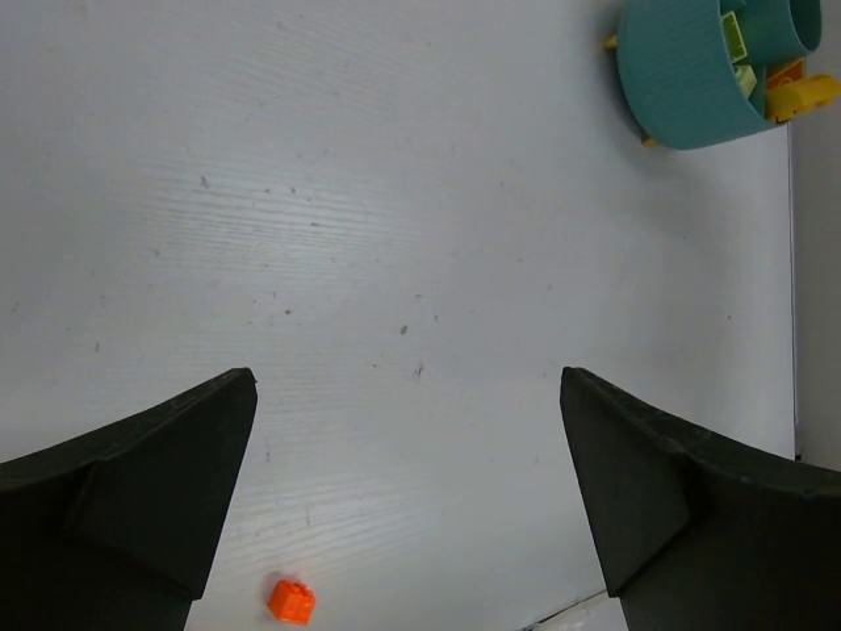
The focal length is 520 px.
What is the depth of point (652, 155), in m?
0.455
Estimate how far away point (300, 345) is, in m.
0.266
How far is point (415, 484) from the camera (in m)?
0.305
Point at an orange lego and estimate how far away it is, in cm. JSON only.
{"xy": [293, 601], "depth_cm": 24.6}
